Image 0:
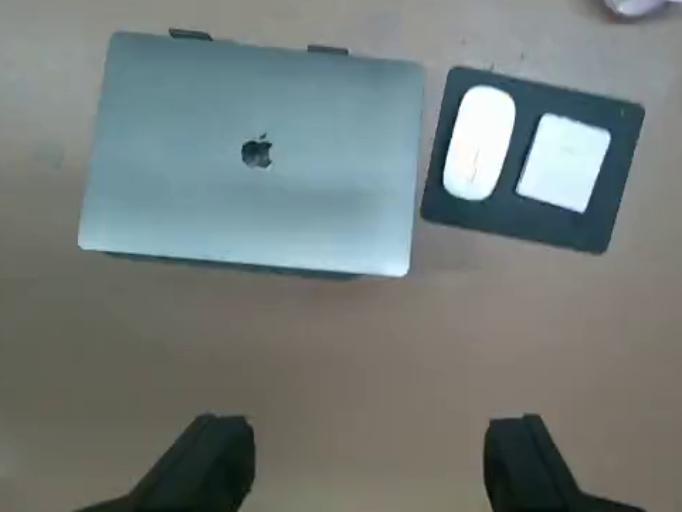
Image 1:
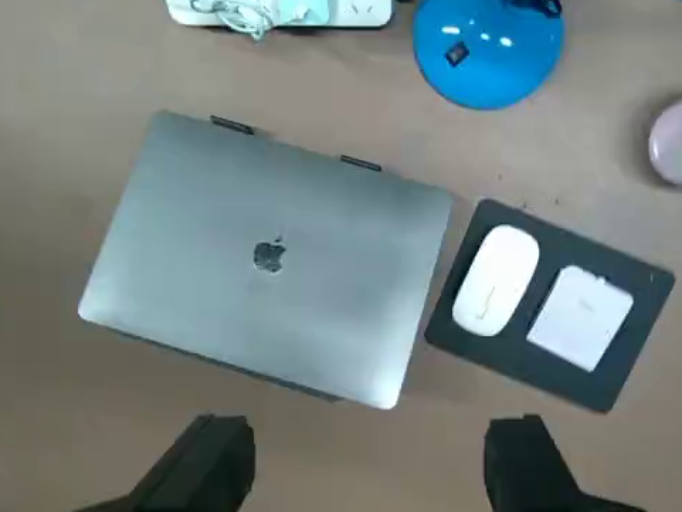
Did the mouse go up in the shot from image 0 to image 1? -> No
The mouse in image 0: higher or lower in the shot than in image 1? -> Higher
